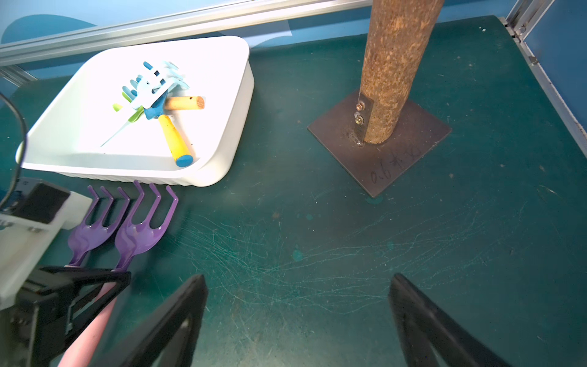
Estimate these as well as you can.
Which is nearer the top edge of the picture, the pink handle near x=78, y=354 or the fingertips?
The fingertips
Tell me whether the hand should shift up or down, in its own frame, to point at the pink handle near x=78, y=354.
Down
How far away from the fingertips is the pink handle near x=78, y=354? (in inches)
~12.1 in
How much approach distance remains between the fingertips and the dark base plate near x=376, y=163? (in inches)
~8.0 in
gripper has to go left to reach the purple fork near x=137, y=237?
Yes
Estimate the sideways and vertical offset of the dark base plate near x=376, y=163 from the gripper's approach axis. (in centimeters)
Right 11.5 cm and down 2.7 cm
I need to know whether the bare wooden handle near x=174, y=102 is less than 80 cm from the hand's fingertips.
Yes
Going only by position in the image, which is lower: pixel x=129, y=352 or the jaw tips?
Pixel x=129, y=352
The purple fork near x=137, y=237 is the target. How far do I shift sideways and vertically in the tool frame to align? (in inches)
Left 8.9 in and down 4.7 in
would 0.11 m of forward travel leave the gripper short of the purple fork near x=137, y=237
Yes
